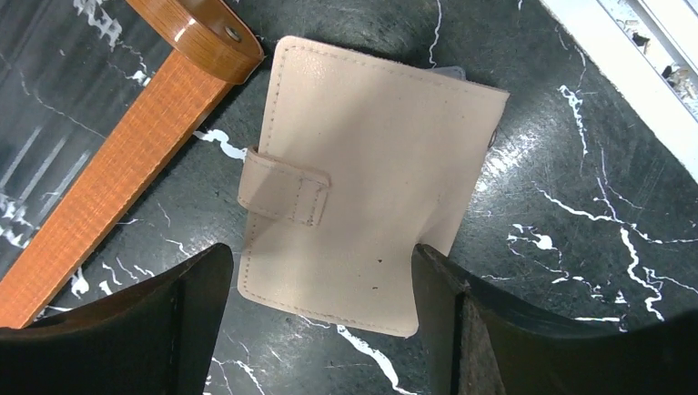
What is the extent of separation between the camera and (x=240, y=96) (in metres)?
0.153

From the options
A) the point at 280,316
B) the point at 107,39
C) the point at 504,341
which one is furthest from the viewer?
the point at 280,316

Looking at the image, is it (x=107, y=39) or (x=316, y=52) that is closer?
(x=316, y=52)

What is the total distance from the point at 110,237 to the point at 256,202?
9.0 centimetres

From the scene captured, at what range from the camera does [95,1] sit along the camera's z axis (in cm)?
14.5

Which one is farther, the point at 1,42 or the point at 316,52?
the point at 1,42

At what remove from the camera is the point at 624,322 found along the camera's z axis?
6.58 inches

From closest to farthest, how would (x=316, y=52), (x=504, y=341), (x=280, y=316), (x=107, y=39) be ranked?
(x=504, y=341)
(x=316, y=52)
(x=107, y=39)
(x=280, y=316)

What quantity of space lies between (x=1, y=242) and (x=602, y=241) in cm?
27.5

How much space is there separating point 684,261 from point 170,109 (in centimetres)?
20.1

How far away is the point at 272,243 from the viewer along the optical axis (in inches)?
5.91

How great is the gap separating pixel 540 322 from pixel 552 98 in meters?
0.097

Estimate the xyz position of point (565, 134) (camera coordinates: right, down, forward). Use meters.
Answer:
(0.078, -0.023, 0.144)

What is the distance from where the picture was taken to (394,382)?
193 mm

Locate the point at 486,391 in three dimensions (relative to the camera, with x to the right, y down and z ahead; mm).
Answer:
(27, 38, 76)

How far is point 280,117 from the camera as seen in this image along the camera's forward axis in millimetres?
134

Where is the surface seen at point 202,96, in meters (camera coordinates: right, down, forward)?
(-0.048, -0.033, 0.129)

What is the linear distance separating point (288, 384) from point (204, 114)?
0.144 metres

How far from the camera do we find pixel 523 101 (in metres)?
0.142

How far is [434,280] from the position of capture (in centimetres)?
11.3

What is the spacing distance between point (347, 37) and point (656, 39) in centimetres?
10.2

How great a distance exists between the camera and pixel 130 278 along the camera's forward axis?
0.620 feet

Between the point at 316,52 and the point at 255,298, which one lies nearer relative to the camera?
the point at 316,52
